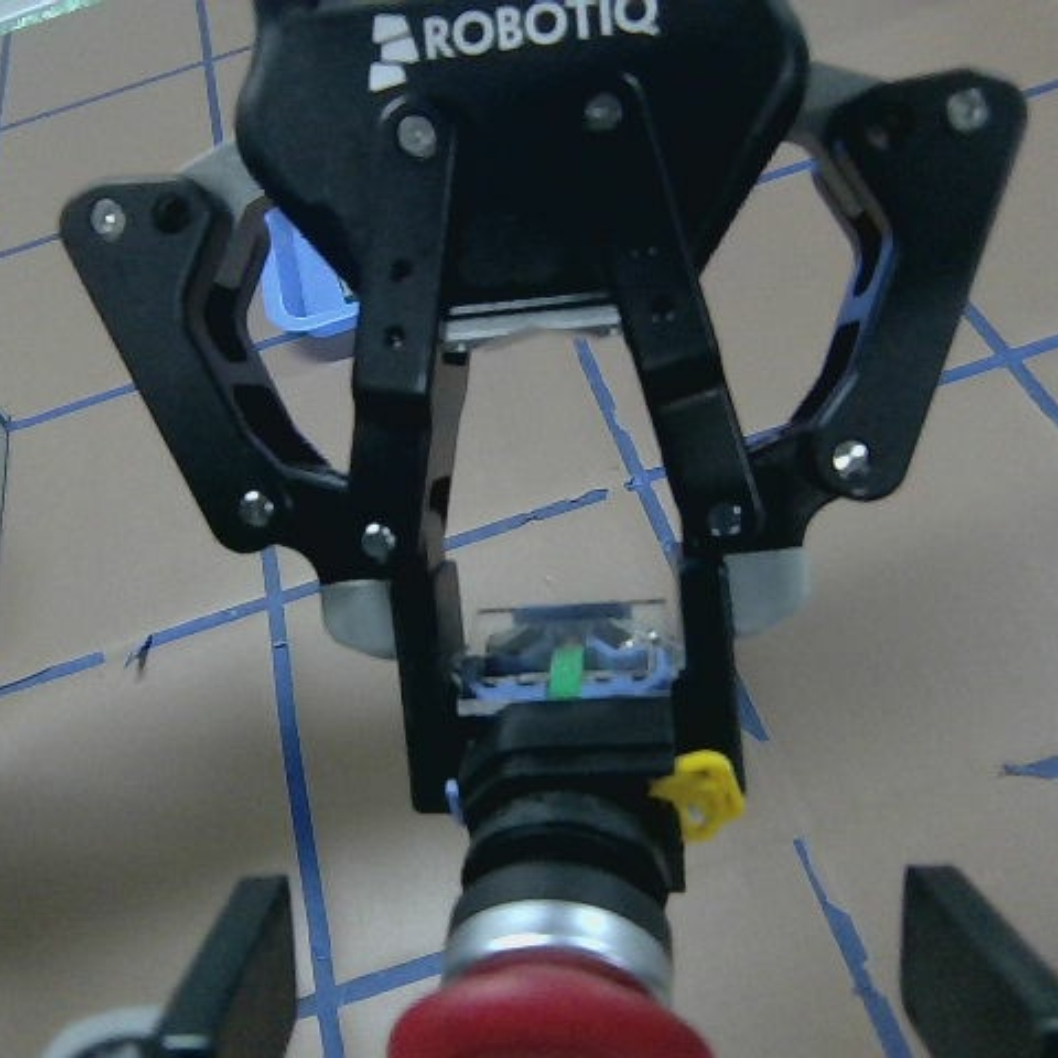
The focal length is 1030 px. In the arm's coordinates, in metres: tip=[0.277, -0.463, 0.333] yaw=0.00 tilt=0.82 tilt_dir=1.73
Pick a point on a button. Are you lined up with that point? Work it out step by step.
Button: at (567, 882)
Going straight down, the gripper lands at: (591, 898)
Gap right in the image ≈ 0.000 m
Gap up in the image ≈ -0.006 m
Image right, in the arm's axes = (cos(yaw), sin(yaw)) = (cos(0.00), sin(0.00)) = (1.000, 0.000)
Image up, in the arm's axes = (-sin(yaw), cos(yaw)) = (0.000, 1.000)
Move = gap right · image right + gap up · image up = 0.000 · (1.000, 0.000) + (-0.006) · (0.000, 1.000) = (0.000, -0.006) m
Target = tip + move = (0.277, -0.463) + (0.000, -0.006) = (0.277, -0.469) m
Length of the move = √(0.000² + (-0.006)²) = 0.006 m
Lined up (within 0.02 m)? 0.006 < 0.02, so yes
